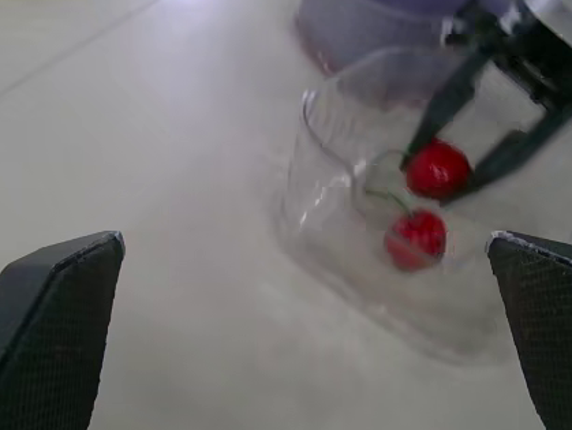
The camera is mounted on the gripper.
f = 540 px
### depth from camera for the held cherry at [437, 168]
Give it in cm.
27.6

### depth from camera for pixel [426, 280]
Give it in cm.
28.9

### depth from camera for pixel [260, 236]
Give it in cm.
28.4

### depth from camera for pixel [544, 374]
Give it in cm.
8.5

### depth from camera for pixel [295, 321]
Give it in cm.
25.2

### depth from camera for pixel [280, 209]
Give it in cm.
30.2

